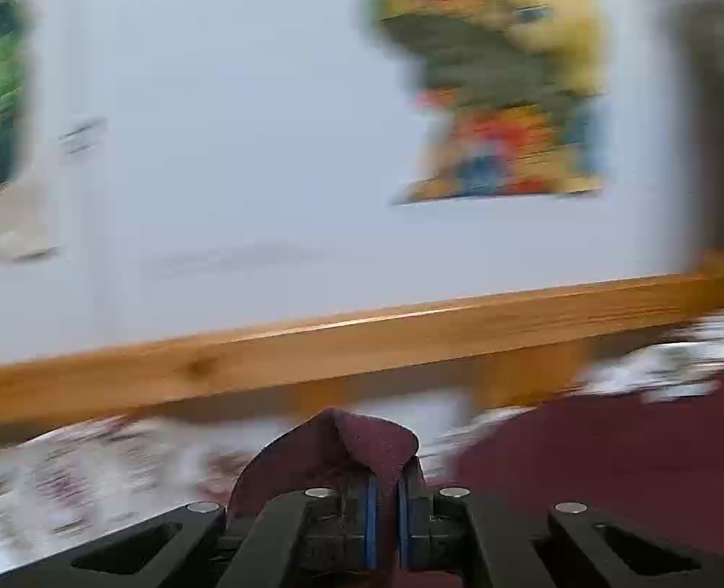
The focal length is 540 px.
Tell me the distance from the viewpoint to the point at (507,444). Roughly is fine.
463 millimetres
What distance separates the point at (520,330) from the camera? Roughly is fine.
519 millimetres
I need the actual distance from the point at (283,310) to the point at (533,216), not the on-screen one. Roughly is fine.
285 millimetres
How far is the point at (712,102) from where the picture was taken? Roughly is fine.
562 millimetres
How far away does the point at (138,84) sit from the point where this was shot? Roughly is fine.
443 millimetres
I want to know how far the point at (533,216) is from the camera. Roughly is fine.
564 millimetres
In three-dimensional space, how far apart are the point at (507,444) and the point at (712,102)? Roughly is fine.
520 millimetres
What is the true 3D distance from the point at (520,330) to the point at (138,84)? Roughly is fine.
440 millimetres
